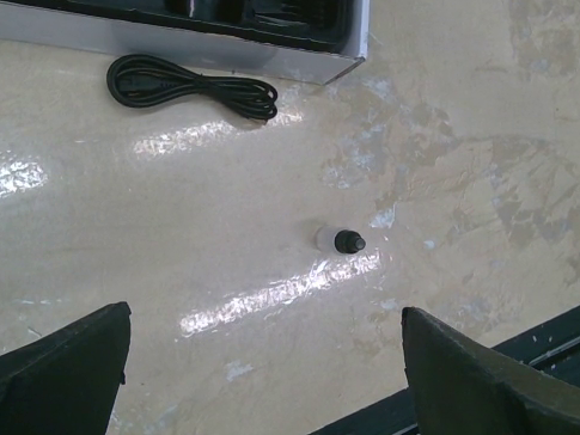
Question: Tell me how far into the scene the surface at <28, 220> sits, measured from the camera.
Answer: 28.9 cm or so.

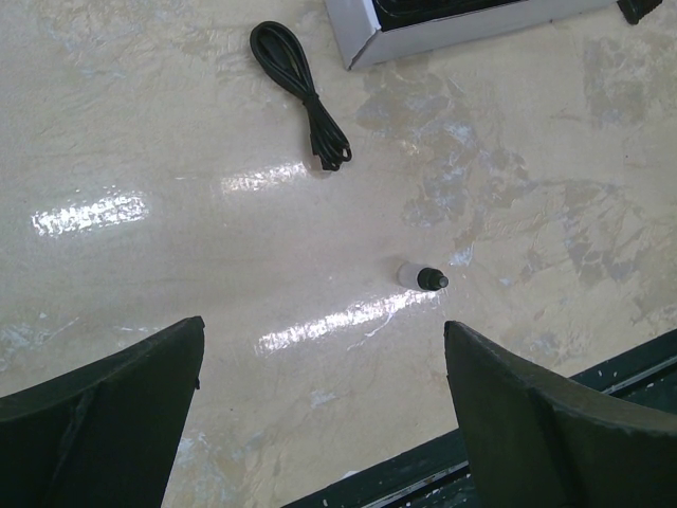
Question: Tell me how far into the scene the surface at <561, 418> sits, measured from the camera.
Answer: 7.0 cm or so.

